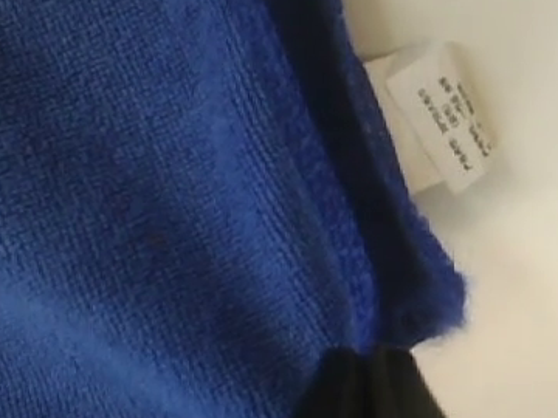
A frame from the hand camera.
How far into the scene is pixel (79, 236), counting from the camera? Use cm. About 14.8 cm
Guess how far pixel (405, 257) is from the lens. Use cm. About 14.3 cm
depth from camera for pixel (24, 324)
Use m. About 0.157 m
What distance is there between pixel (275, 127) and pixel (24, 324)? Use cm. About 6.4 cm
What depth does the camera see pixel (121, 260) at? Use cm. About 14.8 cm
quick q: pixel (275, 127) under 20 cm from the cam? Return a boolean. True
